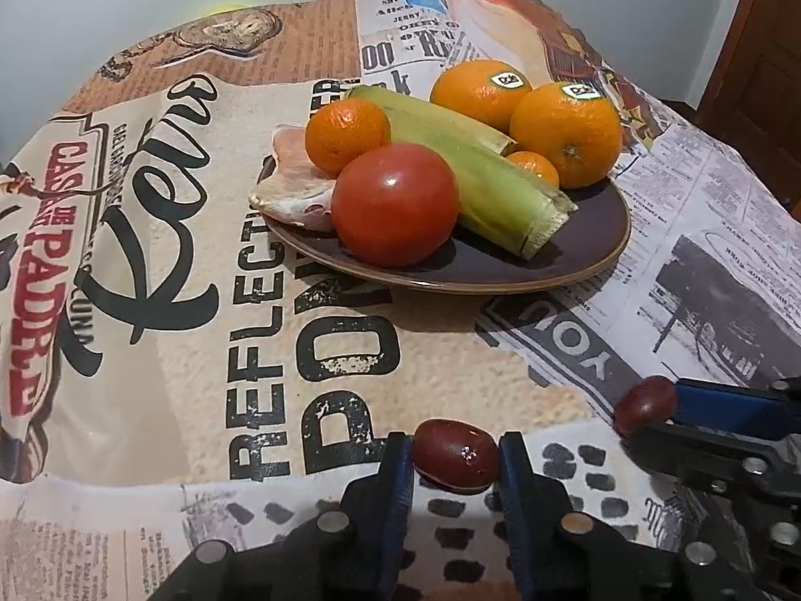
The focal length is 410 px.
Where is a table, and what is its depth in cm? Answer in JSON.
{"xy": [123, 377], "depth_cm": 12.8}
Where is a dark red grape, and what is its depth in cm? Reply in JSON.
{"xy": [453, 455], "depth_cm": 11.5}
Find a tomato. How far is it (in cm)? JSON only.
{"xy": [394, 203], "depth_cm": 13.2}
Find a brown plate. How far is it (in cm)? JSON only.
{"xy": [577, 259], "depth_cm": 16.8}
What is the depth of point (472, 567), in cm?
11.1
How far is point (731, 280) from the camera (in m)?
0.201
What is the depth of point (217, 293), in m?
0.155
